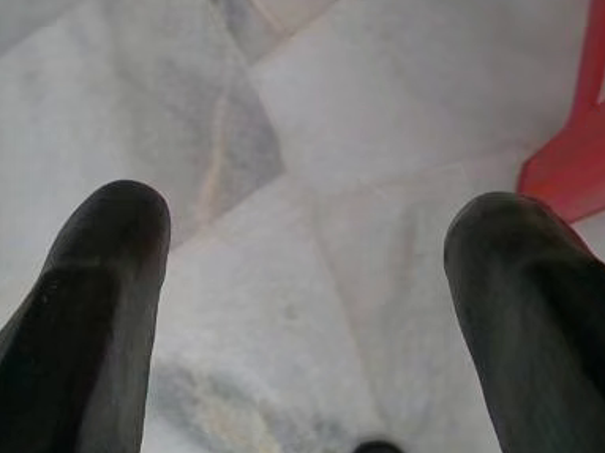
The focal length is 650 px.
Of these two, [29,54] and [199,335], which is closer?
[199,335]

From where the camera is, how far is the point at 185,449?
2.206 feet

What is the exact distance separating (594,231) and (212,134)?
42.2 cm

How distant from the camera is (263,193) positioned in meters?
0.71

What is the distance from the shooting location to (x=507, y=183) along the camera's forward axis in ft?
2.31

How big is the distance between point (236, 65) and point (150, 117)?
0.12 metres

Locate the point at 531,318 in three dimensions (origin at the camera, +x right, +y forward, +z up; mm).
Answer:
(27, 78, -11)

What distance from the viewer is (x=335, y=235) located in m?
0.70

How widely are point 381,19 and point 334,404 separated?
0.43 meters

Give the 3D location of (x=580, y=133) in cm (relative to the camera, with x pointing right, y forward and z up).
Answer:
(24.2, 57.5, 8.2)

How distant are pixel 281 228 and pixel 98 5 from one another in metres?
0.36

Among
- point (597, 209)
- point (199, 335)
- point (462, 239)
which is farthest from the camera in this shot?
point (199, 335)

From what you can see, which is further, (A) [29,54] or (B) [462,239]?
(A) [29,54]

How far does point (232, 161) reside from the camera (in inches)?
28.41

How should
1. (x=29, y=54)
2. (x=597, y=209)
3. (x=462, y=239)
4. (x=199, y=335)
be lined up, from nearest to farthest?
(x=462, y=239) → (x=597, y=209) → (x=199, y=335) → (x=29, y=54)

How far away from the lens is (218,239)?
2.319ft

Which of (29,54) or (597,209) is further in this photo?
(29,54)

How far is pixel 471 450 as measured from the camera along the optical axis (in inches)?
25.91

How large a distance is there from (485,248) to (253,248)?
0.61 meters

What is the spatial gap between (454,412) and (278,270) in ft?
0.75

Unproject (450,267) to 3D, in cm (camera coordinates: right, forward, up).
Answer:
(2.4, 10.6, -0.7)

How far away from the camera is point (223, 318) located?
2.271 ft

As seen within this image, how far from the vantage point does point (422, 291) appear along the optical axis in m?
0.69
